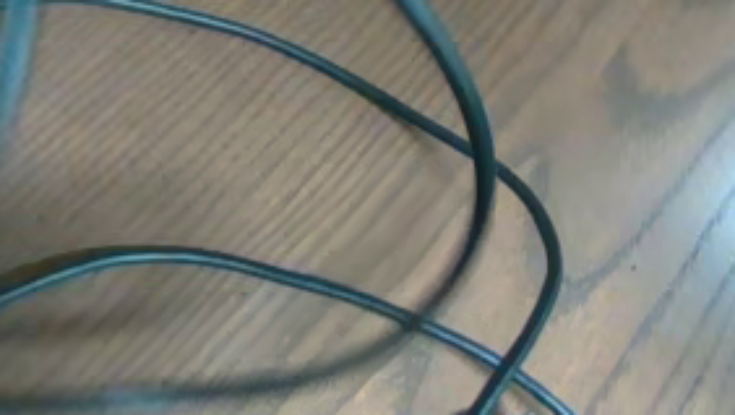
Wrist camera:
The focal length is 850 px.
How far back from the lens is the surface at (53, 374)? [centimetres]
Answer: 23.2 centimetres
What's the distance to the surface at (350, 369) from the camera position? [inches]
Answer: 10.5 inches
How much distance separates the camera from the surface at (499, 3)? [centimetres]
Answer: 34.9 centimetres
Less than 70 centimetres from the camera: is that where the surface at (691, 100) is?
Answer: yep
